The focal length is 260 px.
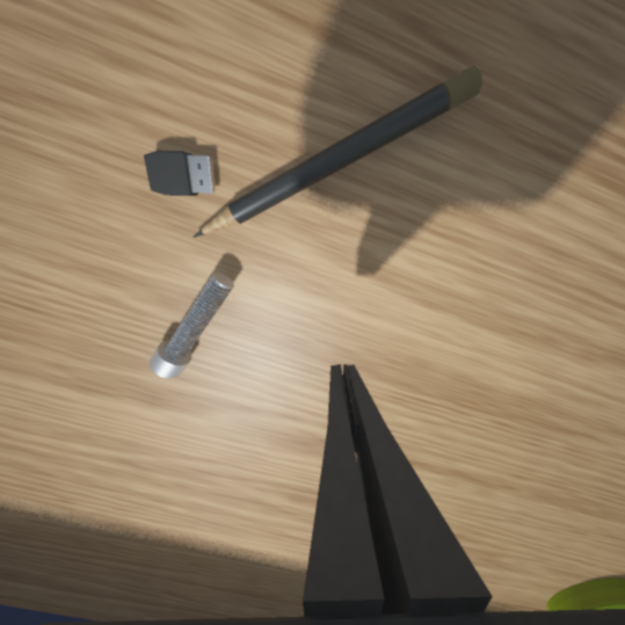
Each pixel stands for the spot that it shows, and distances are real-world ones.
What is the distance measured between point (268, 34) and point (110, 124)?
0.074 m

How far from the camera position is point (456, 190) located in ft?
0.385

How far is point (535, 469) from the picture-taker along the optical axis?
19.3cm

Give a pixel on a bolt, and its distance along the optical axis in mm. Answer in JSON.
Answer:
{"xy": [190, 328], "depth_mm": 133}

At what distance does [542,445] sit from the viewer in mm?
183

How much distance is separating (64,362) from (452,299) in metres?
0.231

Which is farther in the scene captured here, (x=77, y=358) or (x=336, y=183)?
(x=77, y=358)

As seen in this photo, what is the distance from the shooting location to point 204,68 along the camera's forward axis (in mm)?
101

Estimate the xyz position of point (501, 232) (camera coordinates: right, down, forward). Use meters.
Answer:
(0.090, -0.038, 0.124)

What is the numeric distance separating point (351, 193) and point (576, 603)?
424 mm

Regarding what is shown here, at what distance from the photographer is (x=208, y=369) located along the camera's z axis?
0.161 meters

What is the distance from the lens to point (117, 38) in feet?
0.320

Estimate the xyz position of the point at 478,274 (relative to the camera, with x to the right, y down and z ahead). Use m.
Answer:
(0.084, -0.020, 0.133)

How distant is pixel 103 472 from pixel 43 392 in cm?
8.0

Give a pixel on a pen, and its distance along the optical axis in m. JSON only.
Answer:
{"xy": [351, 149], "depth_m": 0.103}

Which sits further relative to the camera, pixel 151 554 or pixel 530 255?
pixel 151 554

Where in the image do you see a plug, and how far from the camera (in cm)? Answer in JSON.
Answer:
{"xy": [179, 173], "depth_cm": 10.8}

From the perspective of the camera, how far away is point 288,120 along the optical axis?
10.7cm

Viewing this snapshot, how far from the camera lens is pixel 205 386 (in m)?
0.167
